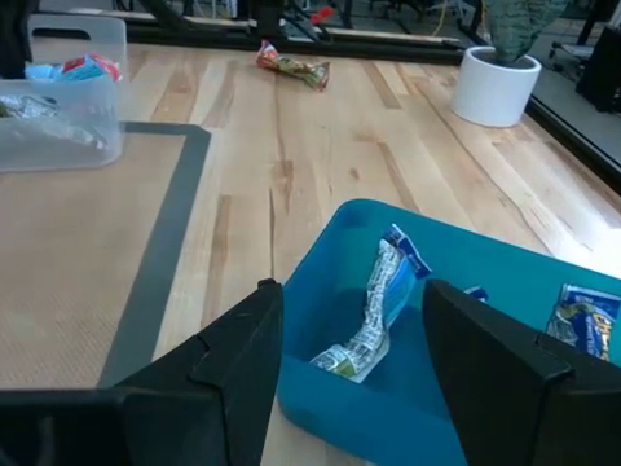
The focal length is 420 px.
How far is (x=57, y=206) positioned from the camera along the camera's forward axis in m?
0.335

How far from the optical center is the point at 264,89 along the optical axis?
1.838ft

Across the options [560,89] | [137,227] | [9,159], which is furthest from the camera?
[560,89]

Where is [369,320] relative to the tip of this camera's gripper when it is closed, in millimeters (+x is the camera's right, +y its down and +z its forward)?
(18, 28, 116)

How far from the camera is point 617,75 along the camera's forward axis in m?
2.925

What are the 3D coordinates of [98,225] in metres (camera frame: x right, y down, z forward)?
(-0.160, -0.005, 0.321)

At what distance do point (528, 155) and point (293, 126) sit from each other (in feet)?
0.900

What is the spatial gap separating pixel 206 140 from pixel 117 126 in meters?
0.089

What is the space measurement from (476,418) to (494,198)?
14.27 inches

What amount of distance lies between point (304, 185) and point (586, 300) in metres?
0.242

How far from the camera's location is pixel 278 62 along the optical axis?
59.7 centimetres

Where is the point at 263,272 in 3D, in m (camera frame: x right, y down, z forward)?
(-0.033, 0.028, 0.298)

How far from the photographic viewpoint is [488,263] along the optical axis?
243mm

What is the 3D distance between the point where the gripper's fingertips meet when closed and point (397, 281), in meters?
0.139

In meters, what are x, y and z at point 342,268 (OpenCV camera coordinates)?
(0.021, 0.023, 0.276)

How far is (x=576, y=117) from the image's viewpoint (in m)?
2.926

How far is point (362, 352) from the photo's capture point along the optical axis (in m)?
0.212

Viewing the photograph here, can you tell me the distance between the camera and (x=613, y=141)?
8.657ft

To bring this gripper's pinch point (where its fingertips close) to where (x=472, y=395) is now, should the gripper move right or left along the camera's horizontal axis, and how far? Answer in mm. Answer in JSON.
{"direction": "right", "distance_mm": 18}

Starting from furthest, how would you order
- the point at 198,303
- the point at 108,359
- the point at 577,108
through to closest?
the point at 577,108, the point at 198,303, the point at 108,359

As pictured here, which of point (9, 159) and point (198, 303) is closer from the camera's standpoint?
point (198, 303)

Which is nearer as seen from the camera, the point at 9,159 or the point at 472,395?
the point at 472,395

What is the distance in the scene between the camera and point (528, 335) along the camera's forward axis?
2.88 inches

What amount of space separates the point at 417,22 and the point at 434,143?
16.535ft

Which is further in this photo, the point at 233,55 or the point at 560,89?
the point at 560,89

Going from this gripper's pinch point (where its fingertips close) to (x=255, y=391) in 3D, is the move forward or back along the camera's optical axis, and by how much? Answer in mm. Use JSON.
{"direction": "back", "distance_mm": 32}

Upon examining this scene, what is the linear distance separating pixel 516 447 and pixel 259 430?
46 mm
